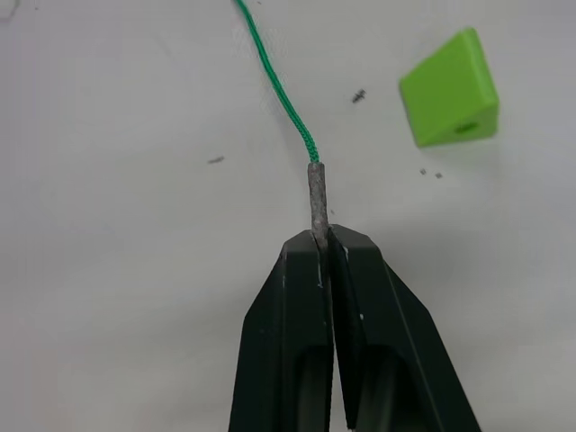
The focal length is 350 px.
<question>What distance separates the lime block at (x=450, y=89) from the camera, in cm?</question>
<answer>12.4 cm</answer>
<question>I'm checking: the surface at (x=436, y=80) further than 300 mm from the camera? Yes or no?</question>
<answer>no</answer>
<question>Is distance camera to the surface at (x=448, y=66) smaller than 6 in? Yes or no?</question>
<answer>yes</answer>
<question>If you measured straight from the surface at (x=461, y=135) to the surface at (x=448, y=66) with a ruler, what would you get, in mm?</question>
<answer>26 mm</answer>
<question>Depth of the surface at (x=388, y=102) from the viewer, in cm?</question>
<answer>14.1 cm</answer>
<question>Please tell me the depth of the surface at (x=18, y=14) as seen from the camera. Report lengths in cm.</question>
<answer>15.2 cm</answer>
